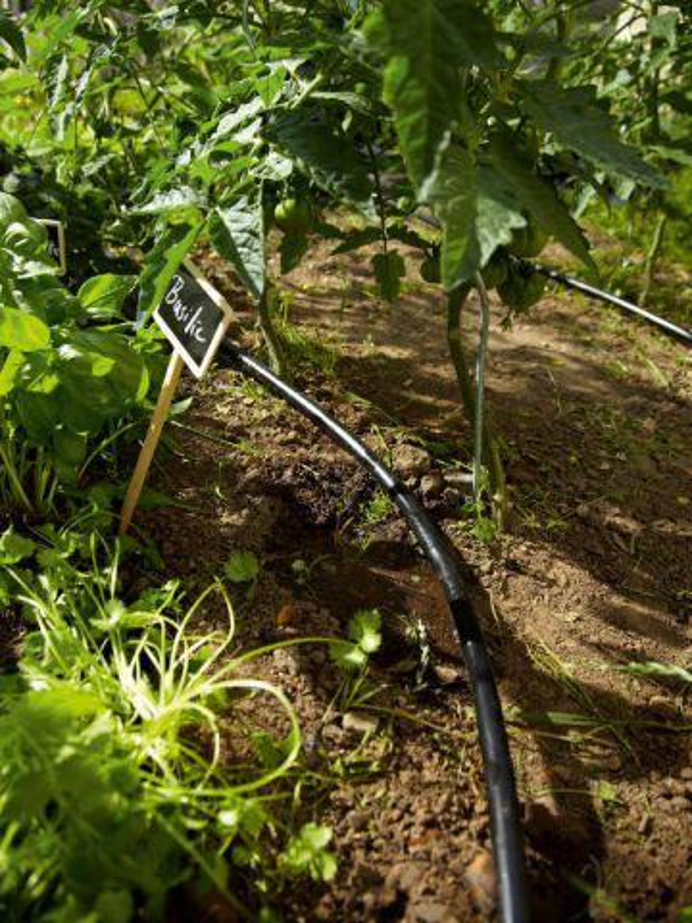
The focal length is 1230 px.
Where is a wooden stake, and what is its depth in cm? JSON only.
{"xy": [150, 441], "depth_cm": 86.3}
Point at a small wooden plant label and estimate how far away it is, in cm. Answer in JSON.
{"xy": [191, 349], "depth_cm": 82.9}
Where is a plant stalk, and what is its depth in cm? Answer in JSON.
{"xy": [469, 402], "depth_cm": 93.7}
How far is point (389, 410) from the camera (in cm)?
109.5
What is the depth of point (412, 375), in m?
1.161
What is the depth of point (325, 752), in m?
0.780
